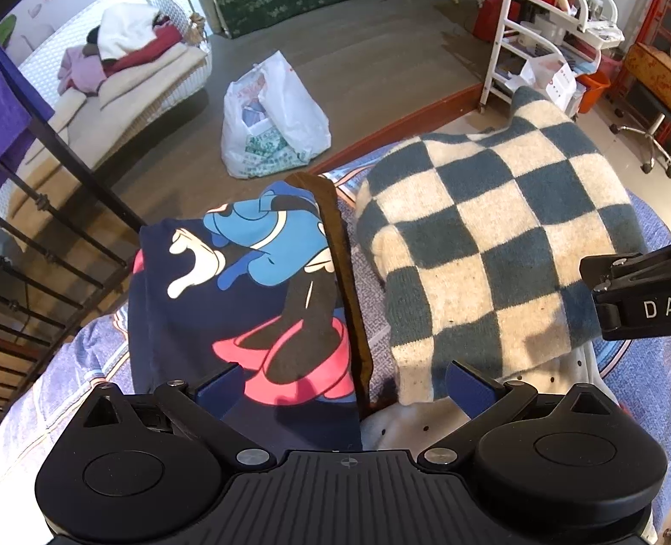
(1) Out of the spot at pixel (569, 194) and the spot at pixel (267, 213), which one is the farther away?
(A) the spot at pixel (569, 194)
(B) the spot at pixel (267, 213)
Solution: (B)
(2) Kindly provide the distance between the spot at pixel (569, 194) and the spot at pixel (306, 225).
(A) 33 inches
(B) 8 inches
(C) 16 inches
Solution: (B)
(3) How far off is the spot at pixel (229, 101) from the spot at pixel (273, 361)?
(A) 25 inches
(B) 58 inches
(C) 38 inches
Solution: (C)
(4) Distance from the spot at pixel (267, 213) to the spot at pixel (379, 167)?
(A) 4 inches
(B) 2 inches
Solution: (A)
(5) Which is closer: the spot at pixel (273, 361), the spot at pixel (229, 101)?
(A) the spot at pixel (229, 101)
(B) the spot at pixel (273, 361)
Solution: (B)
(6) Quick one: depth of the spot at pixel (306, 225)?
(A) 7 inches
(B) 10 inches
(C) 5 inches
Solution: (B)
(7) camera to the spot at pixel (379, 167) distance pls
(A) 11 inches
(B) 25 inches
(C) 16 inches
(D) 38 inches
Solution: (A)
